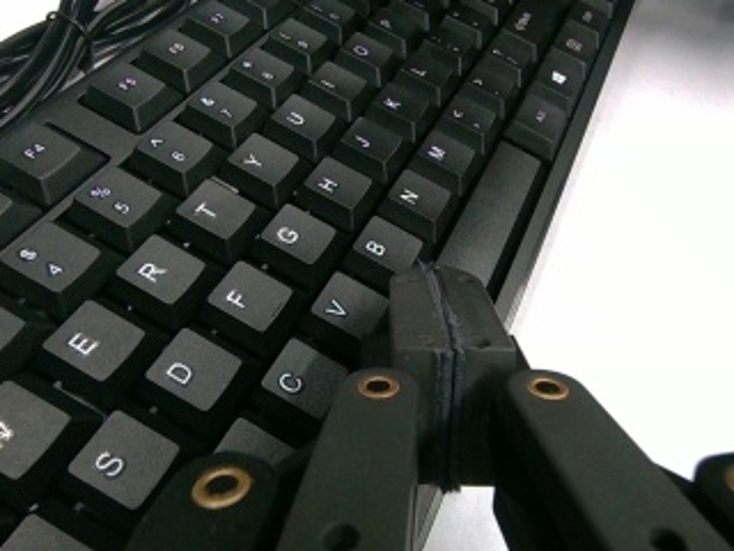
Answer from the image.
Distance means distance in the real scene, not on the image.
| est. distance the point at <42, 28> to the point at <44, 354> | 4.4 inches |
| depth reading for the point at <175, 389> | 3.7 inches |
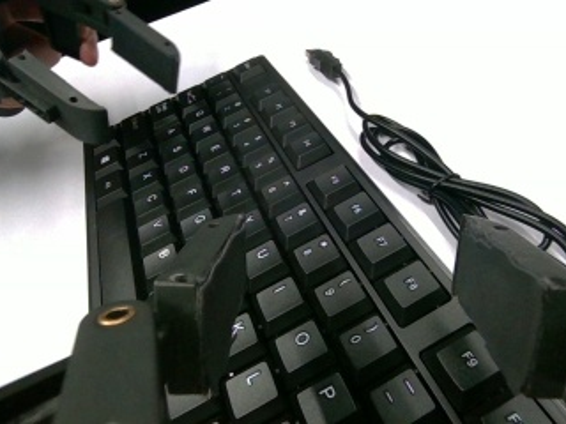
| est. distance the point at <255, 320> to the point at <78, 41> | 7.9 inches |
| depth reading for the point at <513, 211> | 5.5 inches |
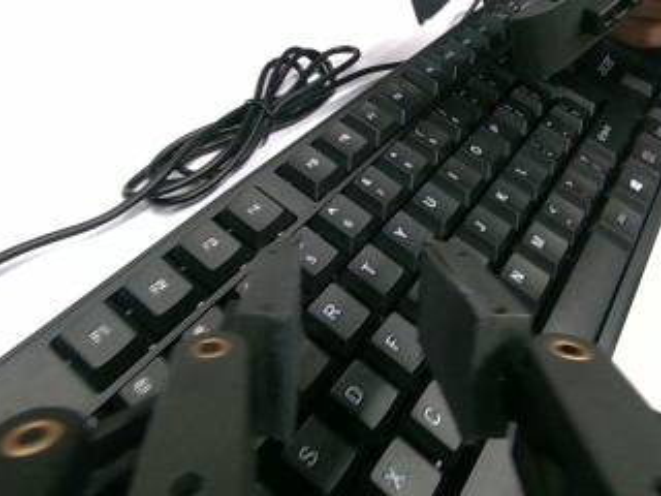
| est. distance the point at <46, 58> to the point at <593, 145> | 9.7 inches |
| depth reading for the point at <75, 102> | 7.3 inches |
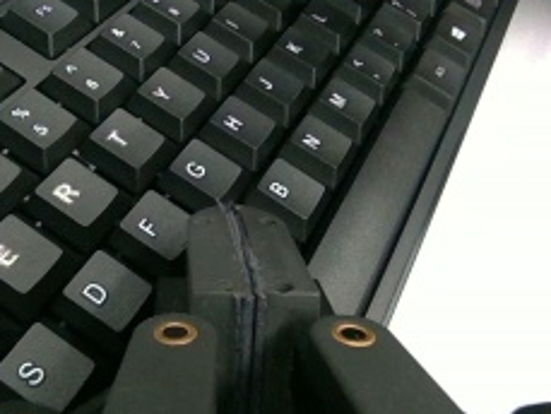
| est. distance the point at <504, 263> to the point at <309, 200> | 2.7 inches |
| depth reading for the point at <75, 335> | 3.8 inches |
